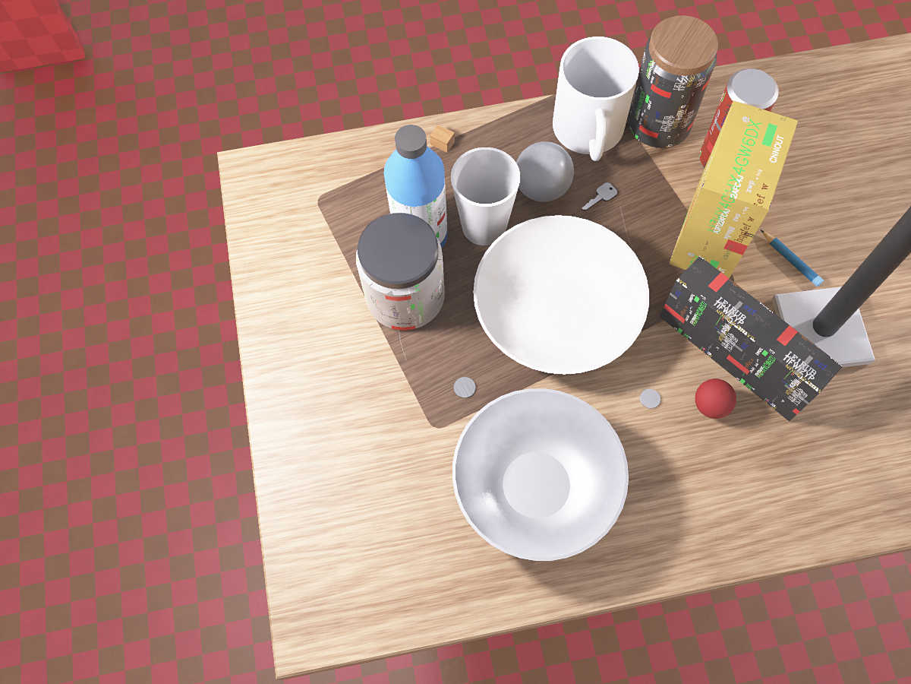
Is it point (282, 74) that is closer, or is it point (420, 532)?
point (420, 532)

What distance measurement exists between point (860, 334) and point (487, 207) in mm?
419

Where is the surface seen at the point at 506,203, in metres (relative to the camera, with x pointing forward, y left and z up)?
(0.942, -0.053, 0.143)

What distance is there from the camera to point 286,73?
2059 mm

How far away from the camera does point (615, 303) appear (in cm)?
98.6

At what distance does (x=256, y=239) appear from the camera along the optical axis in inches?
40.94

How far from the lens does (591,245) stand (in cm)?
99.8

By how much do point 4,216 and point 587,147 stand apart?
1.407 meters

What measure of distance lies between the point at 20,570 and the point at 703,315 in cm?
133.8

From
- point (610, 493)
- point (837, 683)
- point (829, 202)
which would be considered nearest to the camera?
point (610, 493)

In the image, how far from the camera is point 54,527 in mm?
1675

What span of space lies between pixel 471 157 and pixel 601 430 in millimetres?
316

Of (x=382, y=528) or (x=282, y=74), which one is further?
(x=282, y=74)

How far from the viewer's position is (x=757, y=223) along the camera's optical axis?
88.6 cm

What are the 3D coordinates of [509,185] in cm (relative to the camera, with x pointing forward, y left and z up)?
(98.2, -5.8, 16.9)

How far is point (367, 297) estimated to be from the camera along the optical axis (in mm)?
957

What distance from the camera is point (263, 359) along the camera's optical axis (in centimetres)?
98.4
